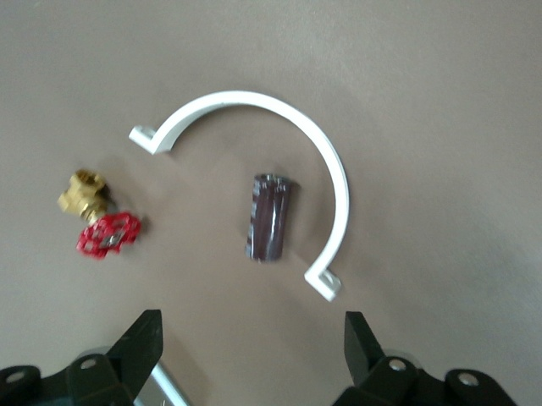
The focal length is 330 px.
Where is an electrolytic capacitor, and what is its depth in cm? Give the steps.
Pixel: (269, 217)
Edge pixels: (251, 214), (285, 221)
Span in the image = √((285 − 251)² + (221 − 214)²) = 35 px
Real span ≈ 2.5 cm
Depth = focal length × real span ÷ span in the image = 330 × 2.5 ÷ 35 = 23.6 cm
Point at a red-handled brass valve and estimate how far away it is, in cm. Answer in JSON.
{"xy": [98, 222], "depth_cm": 25.5}
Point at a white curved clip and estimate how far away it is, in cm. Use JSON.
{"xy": [329, 160], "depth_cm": 22.0}
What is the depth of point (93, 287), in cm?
33.0
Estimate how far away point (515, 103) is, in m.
0.204
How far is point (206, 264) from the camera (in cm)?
28.9
